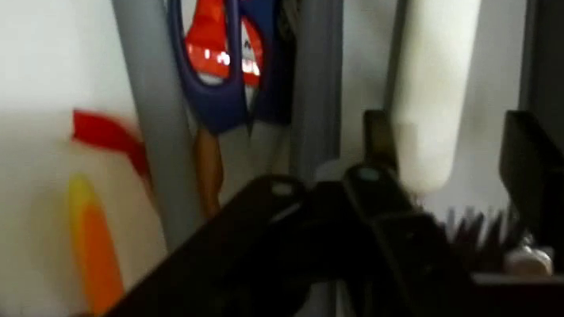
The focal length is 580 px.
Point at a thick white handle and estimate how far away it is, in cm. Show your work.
Position in the image: (441, 38)
Edges: (400, 54), (469, 65)
Apparent size = √((469 - 400)² + (65 - 54)²) = 70 px
True size ≈ 2.9 cm
Depth = focal length × true size / apparent size = 580 × 2.9 / 70 = 24.0 cm
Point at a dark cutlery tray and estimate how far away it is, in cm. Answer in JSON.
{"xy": [316, 62], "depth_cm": 21.6}
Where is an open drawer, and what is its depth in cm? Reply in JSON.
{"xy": [1, 21], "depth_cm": 24.8}
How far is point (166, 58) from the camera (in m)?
0.242
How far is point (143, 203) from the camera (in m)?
0.267
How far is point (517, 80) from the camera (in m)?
0.264
